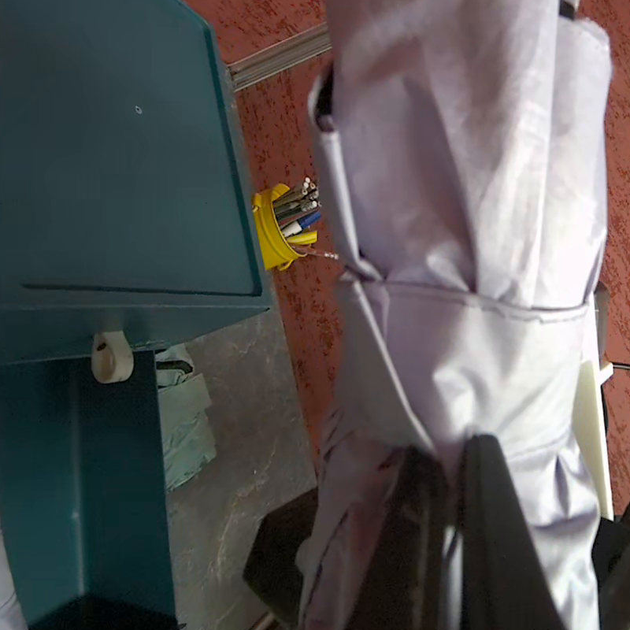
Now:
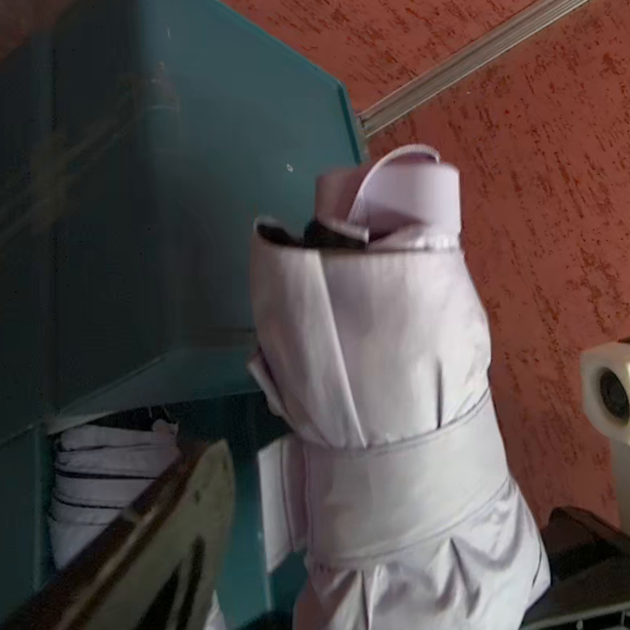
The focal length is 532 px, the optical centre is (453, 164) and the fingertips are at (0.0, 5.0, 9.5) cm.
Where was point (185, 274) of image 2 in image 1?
out of view
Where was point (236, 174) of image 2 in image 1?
[67, 109]
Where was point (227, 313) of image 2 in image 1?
[49, 266]
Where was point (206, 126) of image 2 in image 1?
[33, 48]
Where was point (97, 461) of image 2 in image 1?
out of view
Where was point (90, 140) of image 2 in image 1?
out of view
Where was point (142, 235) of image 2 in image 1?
out of view
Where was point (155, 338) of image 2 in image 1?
out of view
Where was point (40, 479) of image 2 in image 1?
out of view
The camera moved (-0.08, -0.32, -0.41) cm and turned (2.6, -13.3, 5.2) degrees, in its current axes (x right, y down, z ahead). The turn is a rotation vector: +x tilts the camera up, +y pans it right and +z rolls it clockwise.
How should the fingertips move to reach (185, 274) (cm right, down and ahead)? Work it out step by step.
Match in image 1: out of view, so can't triangulate
Depth by eye ≈ 21.6 cm
Right of the camera ≈ -10.9 cm
Down from the camera ≈ 4.2 cm
From the fingertips = (right, down, depth) - fingertips = (-10.9, 4.2, 21.6) - (0.0, 5.0, 9.5) = (-10.9, -0.8, 12.1) cm
Is that point where the fingertips would close? no
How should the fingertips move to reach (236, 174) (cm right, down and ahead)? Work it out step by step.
Match in image 1: (67, 109)
Lens distortion: small, but non-square pixels can throw off triangulation
Depth by eye ≈ 27.2 cm
Right of the camera = (x - centre x) · depth / focal length = (236 - 453) · 27.2 / 532 = -11.1 cm
Down from the camera = (y - centre y) · depth / focal length = (174 - 164) · 27.2 / 532 = 0.5 cm
From the fingertips = (right, down, depth) - fingertips = (-11.1, 0.5, 27.2) - (0.0, 5.0, 9.5) = (-11.1, -4.5, 17.7) cm
Is that point where the fingertips would close? no
